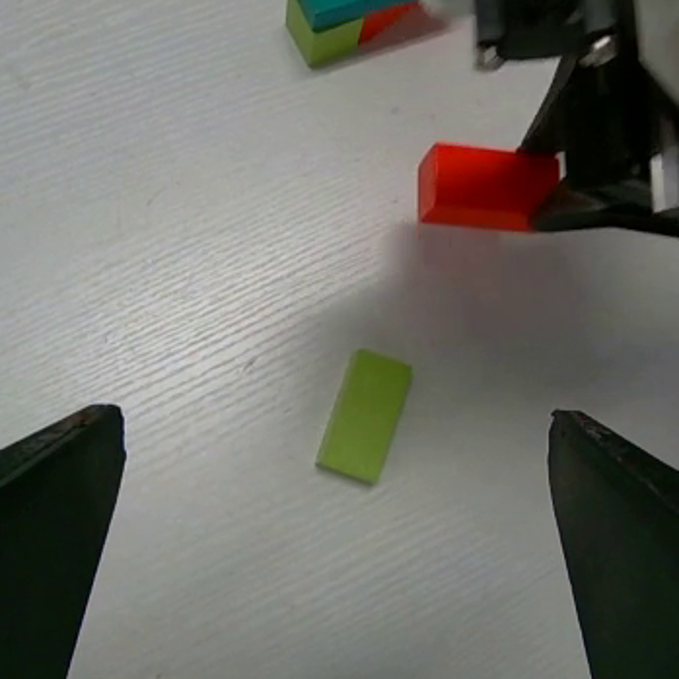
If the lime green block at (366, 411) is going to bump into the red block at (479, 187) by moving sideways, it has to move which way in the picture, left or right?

right

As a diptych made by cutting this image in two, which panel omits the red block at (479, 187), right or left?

left

